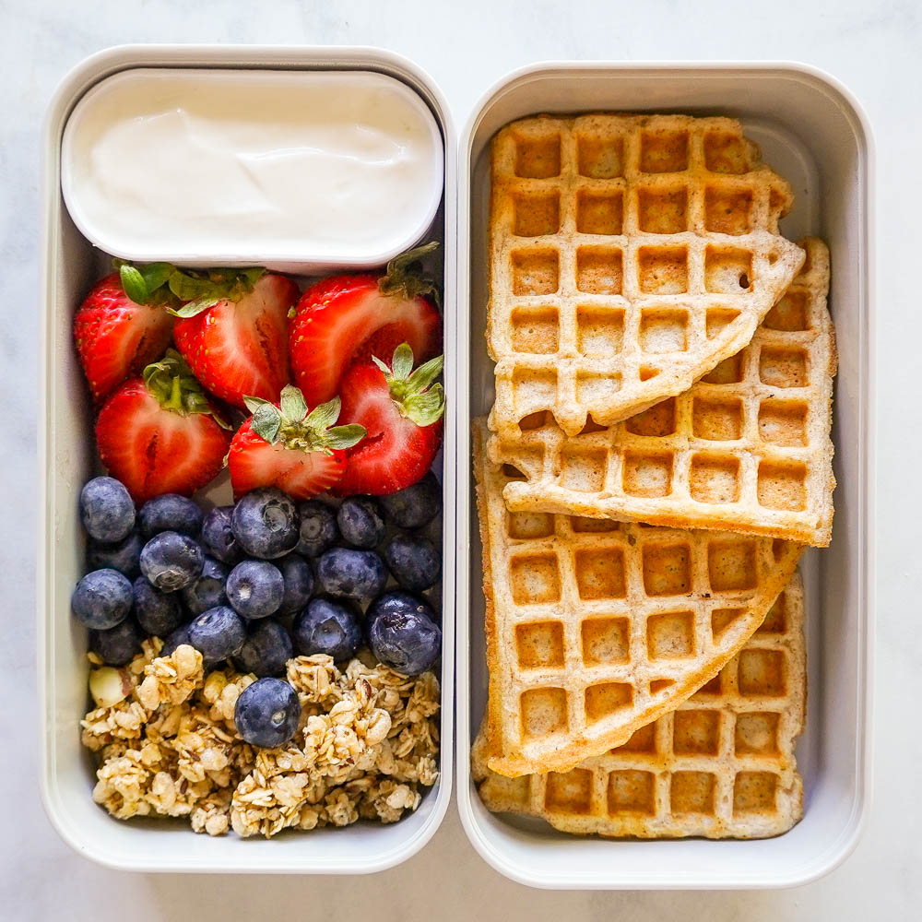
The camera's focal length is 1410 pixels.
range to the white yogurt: 0.31 meters
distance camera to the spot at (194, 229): 0.31 meters
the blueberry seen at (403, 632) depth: 0.31 meters
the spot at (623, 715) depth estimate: 0.31 meters
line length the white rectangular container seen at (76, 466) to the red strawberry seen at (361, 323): 0.07 meters
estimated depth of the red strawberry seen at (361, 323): 0.32 meters
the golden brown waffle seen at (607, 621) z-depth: 0.32 meters
